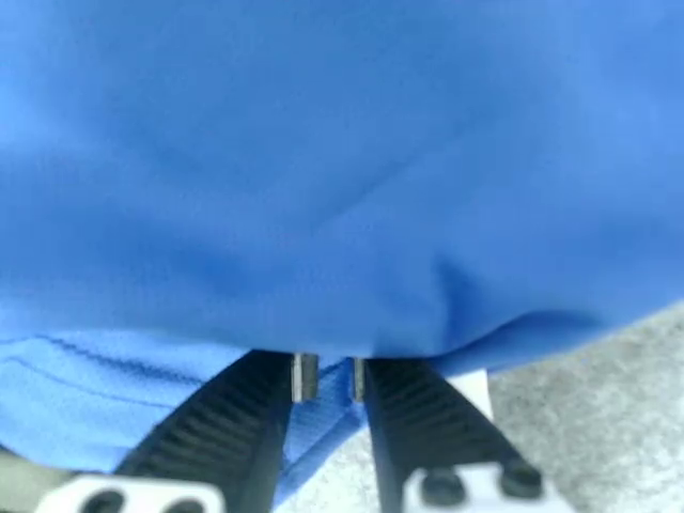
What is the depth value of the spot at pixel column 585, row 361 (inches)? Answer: 5.0 inches
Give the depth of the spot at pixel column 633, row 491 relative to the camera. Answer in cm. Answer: 15.6 centimeters
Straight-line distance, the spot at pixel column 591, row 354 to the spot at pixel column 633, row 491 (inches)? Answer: 2.6 inches
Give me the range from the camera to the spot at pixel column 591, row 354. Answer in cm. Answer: 12.5 centimeters
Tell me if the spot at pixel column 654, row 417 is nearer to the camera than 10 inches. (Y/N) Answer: Y
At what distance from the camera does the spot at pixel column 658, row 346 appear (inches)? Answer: 4.9 inches
